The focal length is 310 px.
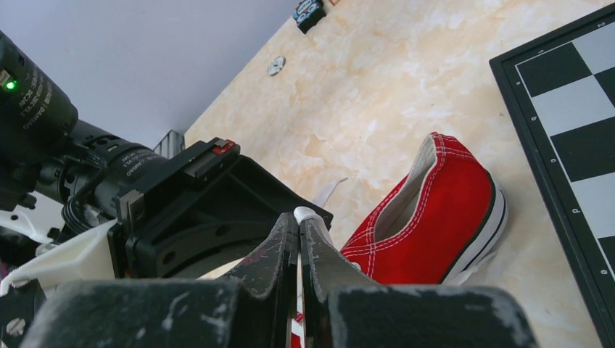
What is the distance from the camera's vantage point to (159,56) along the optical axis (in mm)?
625

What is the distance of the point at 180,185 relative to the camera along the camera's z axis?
185 mm

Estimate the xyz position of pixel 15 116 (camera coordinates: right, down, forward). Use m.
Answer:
(-0.156, -0.032, 0.165)

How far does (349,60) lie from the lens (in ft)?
1.372

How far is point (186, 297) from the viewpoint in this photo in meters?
0.032

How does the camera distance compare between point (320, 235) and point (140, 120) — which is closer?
point (320, 235)

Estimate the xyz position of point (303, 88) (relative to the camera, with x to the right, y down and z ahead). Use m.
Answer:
(-0.006, -0.130, 0.461)

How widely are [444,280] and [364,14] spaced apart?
38.2 cm

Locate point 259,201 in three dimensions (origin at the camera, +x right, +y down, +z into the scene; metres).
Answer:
(-0.032, 0.017, 0.208)

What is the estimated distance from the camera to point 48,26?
53.9 centimetres

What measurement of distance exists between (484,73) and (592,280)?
0.190 m

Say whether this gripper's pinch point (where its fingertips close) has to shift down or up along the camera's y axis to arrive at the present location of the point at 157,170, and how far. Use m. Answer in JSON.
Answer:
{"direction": "up", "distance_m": 0.024}

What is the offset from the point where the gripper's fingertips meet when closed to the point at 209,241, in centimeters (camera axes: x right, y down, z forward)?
(-5.1, 1.6, 2.7)

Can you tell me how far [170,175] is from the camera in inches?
6.95

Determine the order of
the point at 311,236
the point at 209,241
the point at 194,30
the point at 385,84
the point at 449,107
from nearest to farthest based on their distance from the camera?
the point at 311,236, the point at 209,241, the point at 449,107, the point at 385,84, the point at 194,30

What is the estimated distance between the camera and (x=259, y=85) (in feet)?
1.810

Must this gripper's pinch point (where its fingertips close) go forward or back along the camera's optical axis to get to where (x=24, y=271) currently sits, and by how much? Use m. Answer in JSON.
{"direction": "back", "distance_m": 0.022}

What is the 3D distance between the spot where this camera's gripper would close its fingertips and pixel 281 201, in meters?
0.070

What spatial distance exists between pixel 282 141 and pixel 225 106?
23.1cm

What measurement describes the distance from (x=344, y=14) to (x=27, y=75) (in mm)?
420

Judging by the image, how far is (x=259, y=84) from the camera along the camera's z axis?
0.554 m

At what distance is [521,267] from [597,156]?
8.2 cm

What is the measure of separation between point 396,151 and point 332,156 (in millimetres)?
79

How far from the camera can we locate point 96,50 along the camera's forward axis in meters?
0.584

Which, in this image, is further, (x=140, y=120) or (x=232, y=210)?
(x=140, y=120)

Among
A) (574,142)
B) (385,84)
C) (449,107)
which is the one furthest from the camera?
(385,84)

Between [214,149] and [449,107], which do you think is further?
[449,107]
